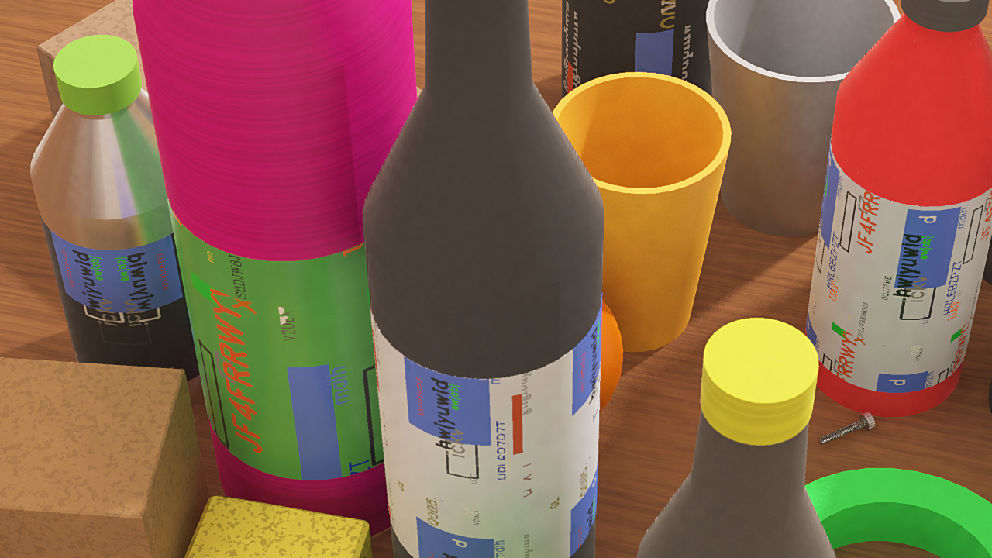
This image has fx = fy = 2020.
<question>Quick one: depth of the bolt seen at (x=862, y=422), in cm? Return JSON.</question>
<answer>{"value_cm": 80.9}</answer>
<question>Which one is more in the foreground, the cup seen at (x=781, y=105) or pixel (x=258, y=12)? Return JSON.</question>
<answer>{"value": "pixel (x=258, y=12)"}</answer>
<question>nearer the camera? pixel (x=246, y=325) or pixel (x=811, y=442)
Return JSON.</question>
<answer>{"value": "pixel (x=246, y=325)"}</answer>
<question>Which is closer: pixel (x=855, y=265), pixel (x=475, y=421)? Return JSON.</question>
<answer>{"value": "pixel (x=475, y=421)"}</answer>
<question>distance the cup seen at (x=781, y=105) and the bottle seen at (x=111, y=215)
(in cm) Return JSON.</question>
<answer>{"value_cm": 27.4}</answer>
